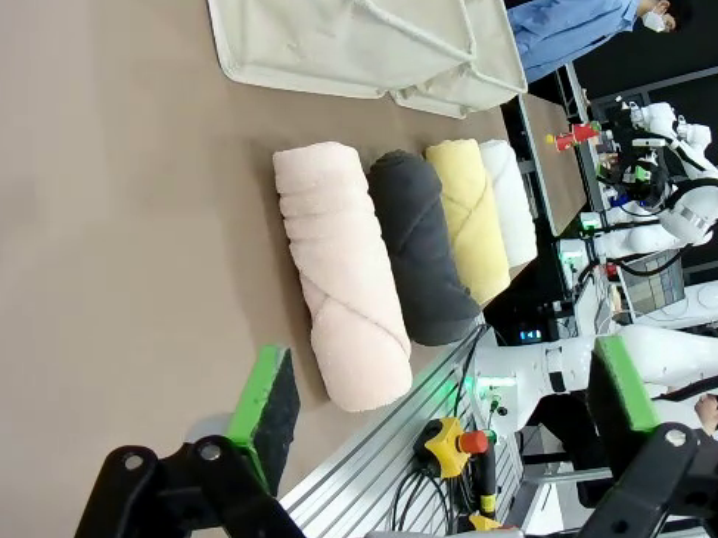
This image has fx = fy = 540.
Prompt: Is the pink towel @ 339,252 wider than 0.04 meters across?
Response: yes

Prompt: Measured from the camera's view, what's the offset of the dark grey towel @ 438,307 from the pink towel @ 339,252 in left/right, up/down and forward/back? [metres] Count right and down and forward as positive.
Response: +0.076, +0.068, +0.139

